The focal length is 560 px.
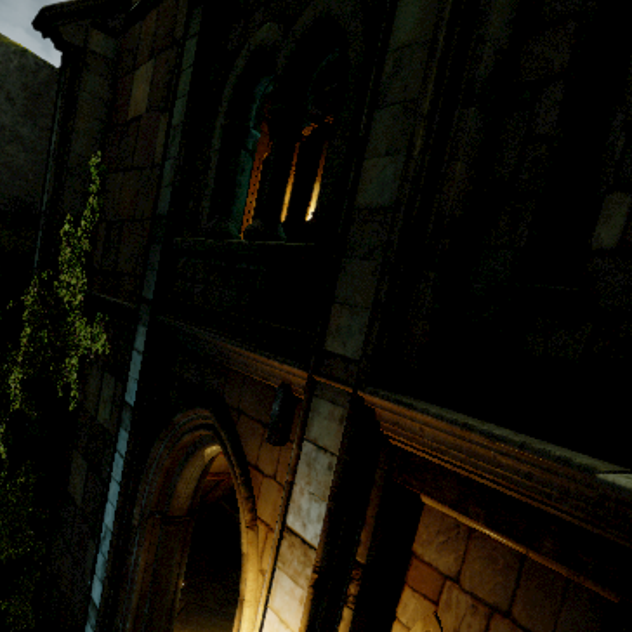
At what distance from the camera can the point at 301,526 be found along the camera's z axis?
3701mm

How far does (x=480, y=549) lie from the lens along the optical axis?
9.83 feet

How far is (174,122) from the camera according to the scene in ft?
22.8

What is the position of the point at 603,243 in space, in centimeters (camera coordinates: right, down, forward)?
(144, -34, 276)

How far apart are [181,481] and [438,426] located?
417 centimetres

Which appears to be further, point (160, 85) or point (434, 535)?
point (160, 85)

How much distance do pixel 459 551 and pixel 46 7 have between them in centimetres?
1008

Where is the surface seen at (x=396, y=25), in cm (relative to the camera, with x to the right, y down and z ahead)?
(54, -181, 388)

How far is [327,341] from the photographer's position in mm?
3855

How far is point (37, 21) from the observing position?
10032 mm

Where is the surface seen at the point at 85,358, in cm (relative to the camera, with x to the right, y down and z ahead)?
(-376, 80, 947)

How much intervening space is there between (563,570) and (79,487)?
8.13 m

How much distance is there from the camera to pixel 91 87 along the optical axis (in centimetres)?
1003

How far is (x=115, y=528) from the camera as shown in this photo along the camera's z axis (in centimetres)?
653

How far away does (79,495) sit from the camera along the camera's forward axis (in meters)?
8.75

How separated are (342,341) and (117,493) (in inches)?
175

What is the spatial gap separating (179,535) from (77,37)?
805 cm

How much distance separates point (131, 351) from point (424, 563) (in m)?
4.83

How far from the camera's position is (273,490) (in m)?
4.38
